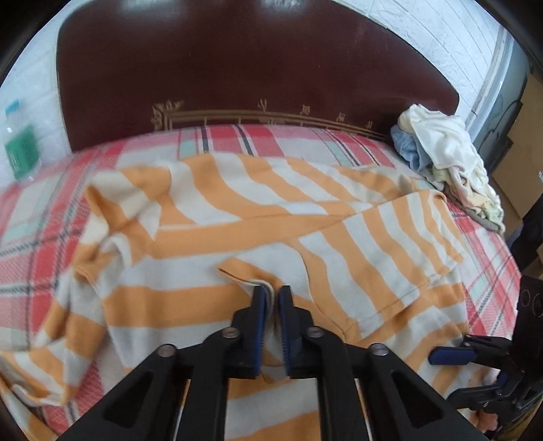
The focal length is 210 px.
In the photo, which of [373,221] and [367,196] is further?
[367,196]

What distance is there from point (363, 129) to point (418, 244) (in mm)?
273

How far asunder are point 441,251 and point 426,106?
0.38m

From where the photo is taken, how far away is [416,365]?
113 mm

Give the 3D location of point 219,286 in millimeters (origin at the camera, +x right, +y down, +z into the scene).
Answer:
(-34, 31, 130)

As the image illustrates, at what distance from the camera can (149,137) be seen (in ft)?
0.73

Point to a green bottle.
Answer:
(20,149)

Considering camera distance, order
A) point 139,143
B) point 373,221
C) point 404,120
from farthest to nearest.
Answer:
point 404,120
point 139,143
point 373,221

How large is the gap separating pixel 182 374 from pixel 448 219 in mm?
331

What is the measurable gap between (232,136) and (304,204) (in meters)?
0.14

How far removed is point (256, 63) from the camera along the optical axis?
210 millimetres

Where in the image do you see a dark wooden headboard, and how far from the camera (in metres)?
(255, 68), 0.216 metres

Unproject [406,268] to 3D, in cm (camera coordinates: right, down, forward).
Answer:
(12.4, 2.8, 16.4)

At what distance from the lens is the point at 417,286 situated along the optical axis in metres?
0.15

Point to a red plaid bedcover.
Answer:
[238, 136]

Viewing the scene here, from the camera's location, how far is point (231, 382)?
9.7 centimetres

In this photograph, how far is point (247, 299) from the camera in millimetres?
128

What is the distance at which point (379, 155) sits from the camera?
30.3 cm

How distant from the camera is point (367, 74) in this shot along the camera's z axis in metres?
0.25

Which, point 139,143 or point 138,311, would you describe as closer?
point 138,311
